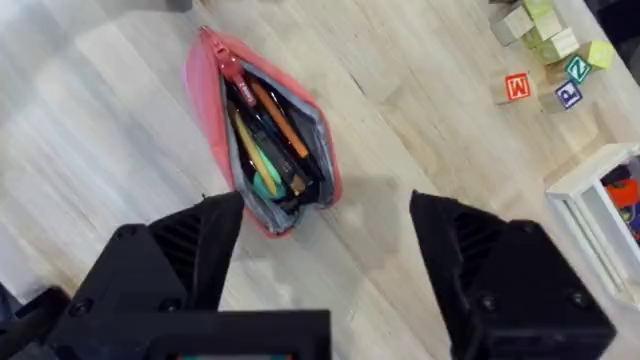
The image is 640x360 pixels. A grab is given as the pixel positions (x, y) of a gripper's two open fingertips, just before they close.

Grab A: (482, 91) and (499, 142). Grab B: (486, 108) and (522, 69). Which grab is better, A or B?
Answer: B

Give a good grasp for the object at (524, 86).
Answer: [[499, 63], [516, 114]]

